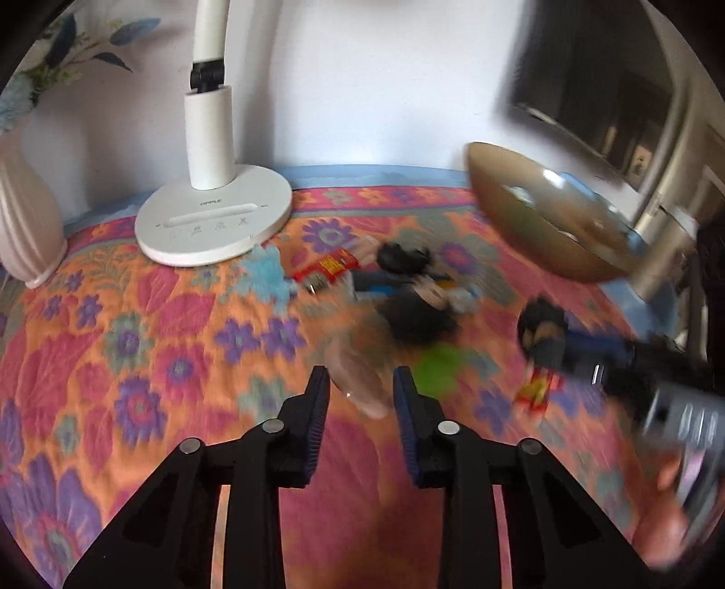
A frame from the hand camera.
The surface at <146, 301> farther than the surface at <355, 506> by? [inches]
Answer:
about 2.0 inches
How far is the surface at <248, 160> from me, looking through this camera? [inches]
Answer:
about 12.1 inches
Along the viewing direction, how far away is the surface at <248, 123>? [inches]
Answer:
about 10.6 inches
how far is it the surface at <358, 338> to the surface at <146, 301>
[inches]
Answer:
about 6.1 inches
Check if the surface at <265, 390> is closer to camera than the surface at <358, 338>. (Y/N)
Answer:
Y
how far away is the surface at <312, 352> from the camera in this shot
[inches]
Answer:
about 6.3 inches
